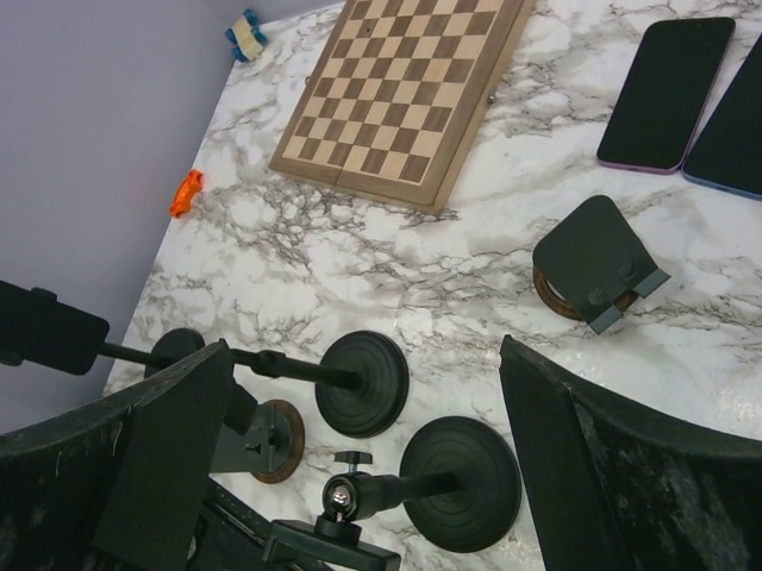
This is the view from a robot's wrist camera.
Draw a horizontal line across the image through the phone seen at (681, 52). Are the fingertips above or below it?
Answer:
Below
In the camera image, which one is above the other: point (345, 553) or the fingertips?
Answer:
The fingertips
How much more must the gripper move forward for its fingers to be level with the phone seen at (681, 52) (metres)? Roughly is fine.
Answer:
0.34 m
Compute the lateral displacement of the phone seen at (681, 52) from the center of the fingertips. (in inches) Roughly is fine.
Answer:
Right 11 in
